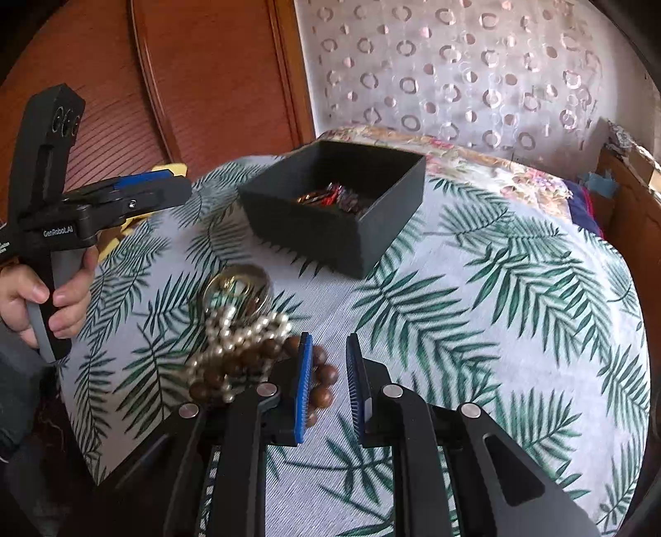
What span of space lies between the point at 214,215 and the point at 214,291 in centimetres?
14.2

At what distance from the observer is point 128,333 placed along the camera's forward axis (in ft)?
0.596

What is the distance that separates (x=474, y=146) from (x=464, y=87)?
47.1 centimetres

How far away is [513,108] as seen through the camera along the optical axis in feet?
3.681

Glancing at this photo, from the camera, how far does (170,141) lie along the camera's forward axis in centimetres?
67.7

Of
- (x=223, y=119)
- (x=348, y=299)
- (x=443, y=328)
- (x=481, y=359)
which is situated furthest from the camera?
(x=223, y=119)

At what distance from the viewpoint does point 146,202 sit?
0.110 m

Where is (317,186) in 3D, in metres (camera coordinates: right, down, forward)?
(-0.014, -0.107, 0.284)

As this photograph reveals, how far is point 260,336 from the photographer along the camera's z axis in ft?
0.495

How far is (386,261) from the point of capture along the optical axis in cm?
19.8

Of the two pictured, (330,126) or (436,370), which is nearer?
(436,370)

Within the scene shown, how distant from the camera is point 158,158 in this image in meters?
0.693

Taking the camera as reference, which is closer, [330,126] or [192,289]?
[192,289]

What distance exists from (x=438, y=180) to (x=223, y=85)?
99.9 cm

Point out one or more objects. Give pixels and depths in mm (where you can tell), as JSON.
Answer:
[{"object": "pearl necklace", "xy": [235, 335]}, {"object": "gold bangle", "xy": [239, 284]}, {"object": "palm-leaf cloth", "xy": [474, 289], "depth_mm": 167}]

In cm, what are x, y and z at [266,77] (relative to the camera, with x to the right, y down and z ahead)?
(-30.0, -95.7, 90.6)

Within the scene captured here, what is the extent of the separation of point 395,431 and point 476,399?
0.088 metres

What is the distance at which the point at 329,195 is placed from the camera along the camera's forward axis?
9.18 inches
